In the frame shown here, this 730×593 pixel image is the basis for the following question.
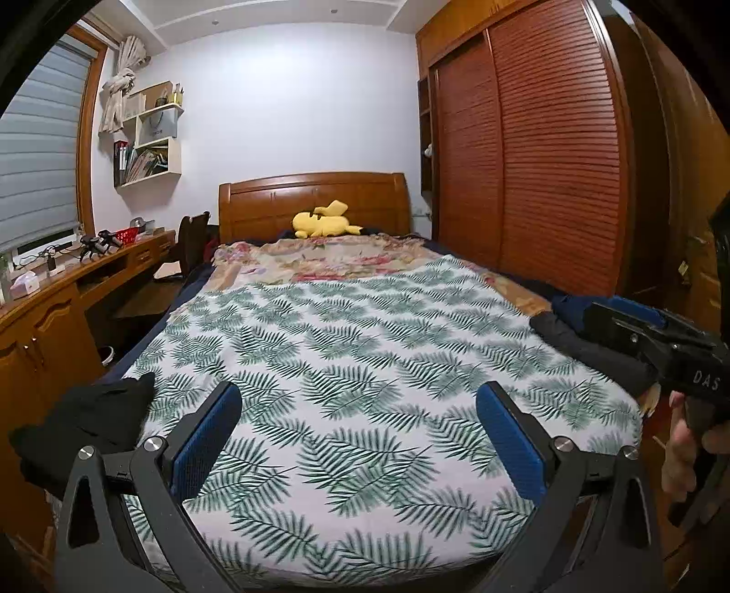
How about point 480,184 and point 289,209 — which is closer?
point 480,184

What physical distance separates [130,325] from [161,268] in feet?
1.734

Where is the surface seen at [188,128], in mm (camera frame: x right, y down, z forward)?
(-1237, -1311, 1458)

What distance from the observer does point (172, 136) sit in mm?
1348

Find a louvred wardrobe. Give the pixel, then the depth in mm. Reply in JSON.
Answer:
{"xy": [539, 155], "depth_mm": 828}

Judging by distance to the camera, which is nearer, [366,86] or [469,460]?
[469,460]

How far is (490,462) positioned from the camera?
13.01 inches

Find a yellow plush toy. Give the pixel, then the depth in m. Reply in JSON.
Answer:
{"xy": [324, 221], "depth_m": 1.779}

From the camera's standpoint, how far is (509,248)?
111.9 centimetres

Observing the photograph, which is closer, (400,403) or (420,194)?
(400,403)

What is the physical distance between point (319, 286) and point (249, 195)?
116.4 centimetres

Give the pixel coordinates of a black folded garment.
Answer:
[82,424]

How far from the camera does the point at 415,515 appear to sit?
10.69 inches

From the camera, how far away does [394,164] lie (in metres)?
1.912

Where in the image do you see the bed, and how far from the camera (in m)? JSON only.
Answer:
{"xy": [365, 347], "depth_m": 0.671}

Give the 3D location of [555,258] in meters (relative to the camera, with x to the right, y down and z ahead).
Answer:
(0.746, -0.189, 0.866)

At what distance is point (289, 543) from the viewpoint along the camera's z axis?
234mm

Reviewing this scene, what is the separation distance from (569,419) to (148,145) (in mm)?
2432

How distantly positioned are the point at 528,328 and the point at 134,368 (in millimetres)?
1080

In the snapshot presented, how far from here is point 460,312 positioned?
32.23 inches

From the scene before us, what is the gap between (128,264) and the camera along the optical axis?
117.2 centimetres
